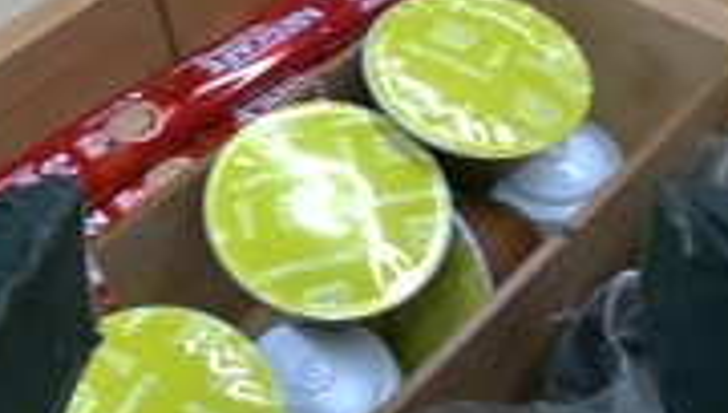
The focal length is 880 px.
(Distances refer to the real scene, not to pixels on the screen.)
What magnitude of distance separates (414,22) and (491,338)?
0.268 feet

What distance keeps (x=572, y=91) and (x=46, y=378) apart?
15.4cm

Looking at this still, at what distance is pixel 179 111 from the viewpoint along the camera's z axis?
22.6 centimetres

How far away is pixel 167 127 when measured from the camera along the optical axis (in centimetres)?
22.3

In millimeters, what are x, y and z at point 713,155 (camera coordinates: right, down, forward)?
(78, -12, 205)

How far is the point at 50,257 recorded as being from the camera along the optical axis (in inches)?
3.21

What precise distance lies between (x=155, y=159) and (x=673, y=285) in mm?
158

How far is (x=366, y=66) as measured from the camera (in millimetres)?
205

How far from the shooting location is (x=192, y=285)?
210mm

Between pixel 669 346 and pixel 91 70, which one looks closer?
pixel 669 346

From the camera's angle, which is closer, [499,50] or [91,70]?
[499,50]

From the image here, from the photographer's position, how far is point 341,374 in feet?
0.623

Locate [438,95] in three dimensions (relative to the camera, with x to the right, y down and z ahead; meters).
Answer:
(0.016, -0.025, 0.201)

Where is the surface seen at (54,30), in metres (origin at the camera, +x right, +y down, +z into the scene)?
(-0.083, -0.047, 0.226)

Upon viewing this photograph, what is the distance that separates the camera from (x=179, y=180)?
0.190m

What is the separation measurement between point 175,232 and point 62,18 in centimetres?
7.5

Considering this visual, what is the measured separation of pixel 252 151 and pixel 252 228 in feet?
0.062

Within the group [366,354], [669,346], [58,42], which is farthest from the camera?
[58,42]

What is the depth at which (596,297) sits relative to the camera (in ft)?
0.646

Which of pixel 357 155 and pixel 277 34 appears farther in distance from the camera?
pixel 277 34

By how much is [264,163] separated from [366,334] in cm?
4.3

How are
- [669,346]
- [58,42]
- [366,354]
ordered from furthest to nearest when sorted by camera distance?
[58,42] > [366,354] > [669,346]

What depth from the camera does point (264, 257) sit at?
0.595ft
